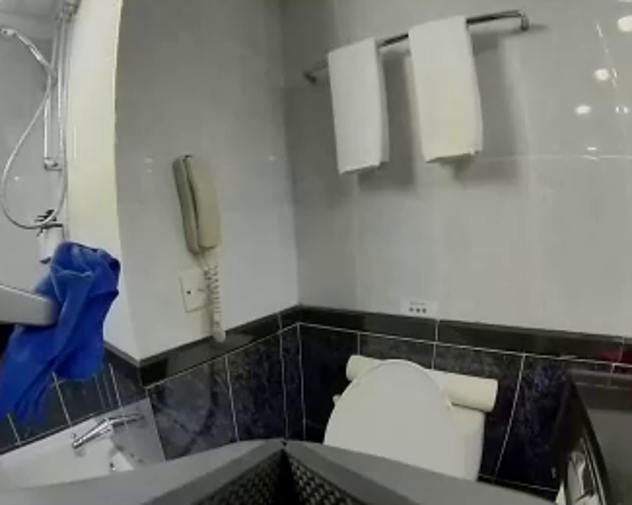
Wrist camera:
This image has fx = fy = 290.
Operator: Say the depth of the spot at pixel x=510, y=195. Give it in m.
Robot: About 0.65 metres.
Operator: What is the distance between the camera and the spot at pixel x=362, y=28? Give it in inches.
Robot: About 32 inches.
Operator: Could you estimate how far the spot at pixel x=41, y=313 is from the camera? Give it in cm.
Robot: About 17 centimetres.
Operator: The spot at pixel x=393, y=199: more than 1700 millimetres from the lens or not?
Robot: No.
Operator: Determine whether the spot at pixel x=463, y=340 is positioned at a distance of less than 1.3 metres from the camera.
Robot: Yes.
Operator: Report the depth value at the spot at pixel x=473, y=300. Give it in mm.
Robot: About 705 millimetres.
